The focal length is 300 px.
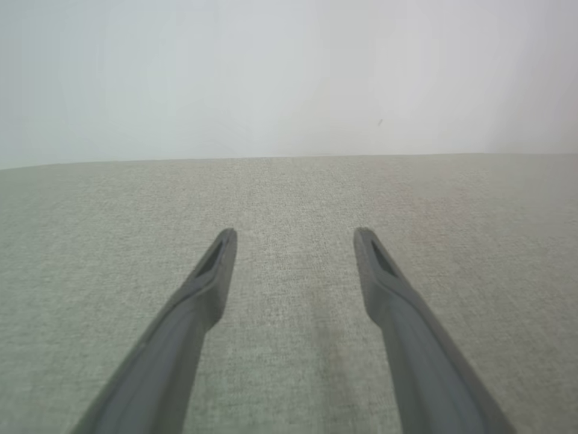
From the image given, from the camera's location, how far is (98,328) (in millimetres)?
139

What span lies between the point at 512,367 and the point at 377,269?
0.330 ft

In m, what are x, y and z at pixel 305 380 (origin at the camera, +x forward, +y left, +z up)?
(0.120, -0.007, -0.069)

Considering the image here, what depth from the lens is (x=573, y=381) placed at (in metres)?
0.12

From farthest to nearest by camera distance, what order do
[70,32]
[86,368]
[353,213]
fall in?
[70,32] > [353,213] > [86,368]

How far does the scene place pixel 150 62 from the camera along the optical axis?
16.83 inches

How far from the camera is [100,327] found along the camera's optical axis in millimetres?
140

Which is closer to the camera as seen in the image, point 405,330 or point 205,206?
point 405,330

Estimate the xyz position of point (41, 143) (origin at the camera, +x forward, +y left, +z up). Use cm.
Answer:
(46.2, 39.8, 11.9)

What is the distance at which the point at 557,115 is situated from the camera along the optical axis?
1.806 feet

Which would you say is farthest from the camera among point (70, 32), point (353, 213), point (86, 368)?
point (70, 32)

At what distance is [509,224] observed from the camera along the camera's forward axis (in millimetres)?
218

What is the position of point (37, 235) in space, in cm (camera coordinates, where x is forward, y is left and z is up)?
(20.5, 18.1, -1.3)

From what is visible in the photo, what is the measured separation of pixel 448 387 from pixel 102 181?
0.32 meters

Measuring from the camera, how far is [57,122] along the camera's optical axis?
449 mm

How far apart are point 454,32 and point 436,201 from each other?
37.6 cm

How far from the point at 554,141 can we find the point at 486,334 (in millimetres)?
667

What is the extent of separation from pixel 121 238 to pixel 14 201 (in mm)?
148

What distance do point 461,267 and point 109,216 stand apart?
0.822 ft

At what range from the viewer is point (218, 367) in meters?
0.12

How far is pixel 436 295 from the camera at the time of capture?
157 mm

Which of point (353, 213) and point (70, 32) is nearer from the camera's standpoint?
point (353, 213)

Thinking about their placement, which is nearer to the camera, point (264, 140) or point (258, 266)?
point (258, 266)
